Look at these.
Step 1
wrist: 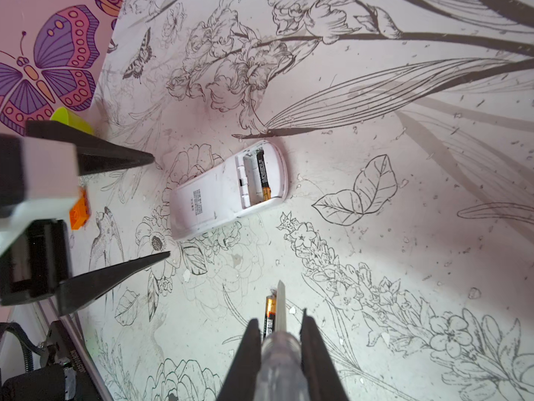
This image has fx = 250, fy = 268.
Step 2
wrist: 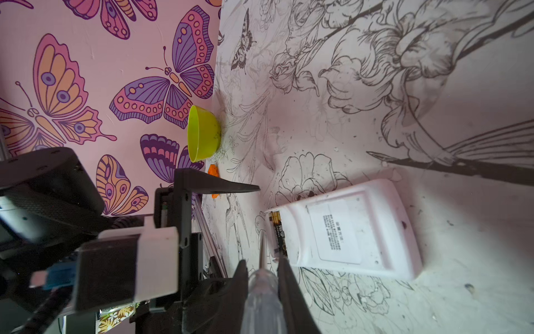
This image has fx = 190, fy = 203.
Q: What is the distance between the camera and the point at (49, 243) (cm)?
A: about 15.4 cm
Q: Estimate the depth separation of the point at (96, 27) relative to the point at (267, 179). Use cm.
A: about 10.9 cm
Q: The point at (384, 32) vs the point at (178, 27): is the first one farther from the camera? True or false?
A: false
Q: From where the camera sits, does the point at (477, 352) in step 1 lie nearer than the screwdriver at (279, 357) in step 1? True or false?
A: false
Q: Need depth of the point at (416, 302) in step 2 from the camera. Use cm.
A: about 11.3 cm
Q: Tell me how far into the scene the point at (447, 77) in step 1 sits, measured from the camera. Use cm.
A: about 15.8 cm
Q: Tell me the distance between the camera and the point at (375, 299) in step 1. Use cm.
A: about 16.9 cm
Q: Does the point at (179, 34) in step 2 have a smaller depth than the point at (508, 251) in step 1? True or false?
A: false
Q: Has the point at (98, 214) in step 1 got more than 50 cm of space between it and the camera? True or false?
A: false
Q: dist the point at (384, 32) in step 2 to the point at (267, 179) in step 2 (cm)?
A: about 17.9 cm
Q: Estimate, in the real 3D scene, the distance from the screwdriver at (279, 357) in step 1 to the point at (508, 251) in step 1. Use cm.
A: about 14.4 cm
